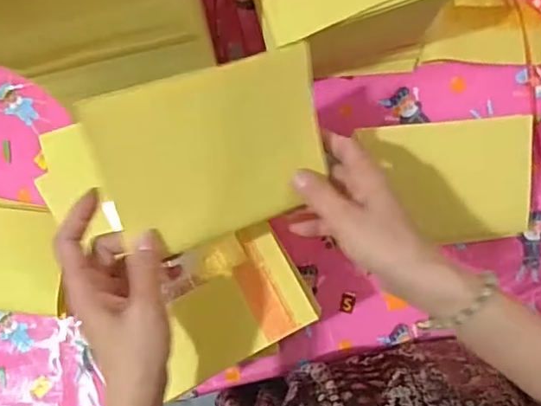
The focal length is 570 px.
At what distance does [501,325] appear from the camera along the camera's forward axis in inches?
14.60

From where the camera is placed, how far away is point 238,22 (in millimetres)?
666

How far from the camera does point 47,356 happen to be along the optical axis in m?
0.625

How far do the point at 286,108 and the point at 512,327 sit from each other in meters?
0.212

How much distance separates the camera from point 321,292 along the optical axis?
62.1 centimetres

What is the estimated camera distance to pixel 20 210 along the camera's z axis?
65.1 centimetres

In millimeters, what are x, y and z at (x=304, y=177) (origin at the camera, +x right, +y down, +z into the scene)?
(24, -17, 426)

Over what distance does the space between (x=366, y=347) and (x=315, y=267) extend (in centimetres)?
10.2

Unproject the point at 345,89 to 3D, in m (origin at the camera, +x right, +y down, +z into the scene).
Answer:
(0.082, -0.122, 0.657)

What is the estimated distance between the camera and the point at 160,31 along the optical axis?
468 millimetres

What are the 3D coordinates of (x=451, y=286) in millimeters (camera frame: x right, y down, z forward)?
(117, 55, 374)

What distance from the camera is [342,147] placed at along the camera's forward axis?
17.89 inches

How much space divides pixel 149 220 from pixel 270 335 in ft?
0.498

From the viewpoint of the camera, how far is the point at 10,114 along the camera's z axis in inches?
26.15

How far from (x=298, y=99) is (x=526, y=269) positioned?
352 mm

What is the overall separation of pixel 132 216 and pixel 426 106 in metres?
0.384

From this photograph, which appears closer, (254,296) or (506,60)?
(254,296)

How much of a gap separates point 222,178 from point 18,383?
388 mm

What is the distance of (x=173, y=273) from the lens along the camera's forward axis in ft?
1.373
